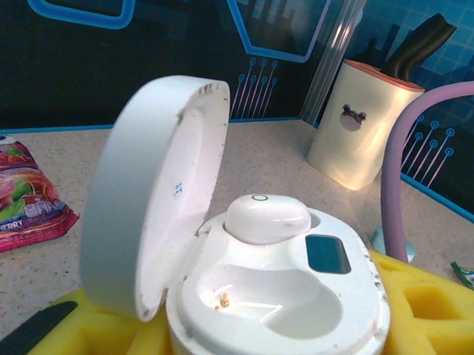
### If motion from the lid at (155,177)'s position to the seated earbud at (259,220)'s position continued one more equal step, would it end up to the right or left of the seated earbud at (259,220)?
right

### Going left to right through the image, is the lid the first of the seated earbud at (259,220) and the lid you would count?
yes

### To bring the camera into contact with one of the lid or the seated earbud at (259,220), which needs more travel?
the seated earbud

